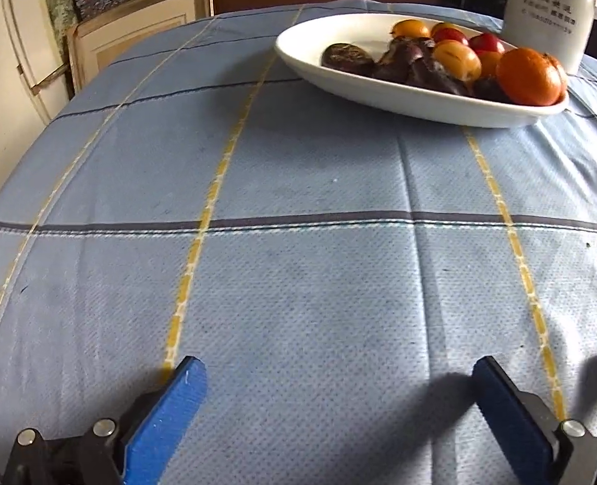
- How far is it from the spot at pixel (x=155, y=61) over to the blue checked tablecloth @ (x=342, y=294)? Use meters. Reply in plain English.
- From the spot at pixel (x=155, y=61) to the blue checked tablecloth @ (x=342, y=294) it is 0.419m.
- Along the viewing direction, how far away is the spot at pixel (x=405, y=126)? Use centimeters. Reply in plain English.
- The spot at pixel (x=405, y=126) has a depth from the camera of 19.7cm.
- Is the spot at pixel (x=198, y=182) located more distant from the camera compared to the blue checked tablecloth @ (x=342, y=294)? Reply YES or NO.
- YES
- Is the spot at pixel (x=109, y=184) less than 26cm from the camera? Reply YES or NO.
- YES
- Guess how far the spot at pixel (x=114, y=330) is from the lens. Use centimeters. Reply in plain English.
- Along the camera's viewing axis, the spot at pixel (x=114, y=330) is 12.8cm out.
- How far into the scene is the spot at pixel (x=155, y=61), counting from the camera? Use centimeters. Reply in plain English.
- The estimated depth of the spot at pixel (x=155, y=61) from the camera is 35.8cm.
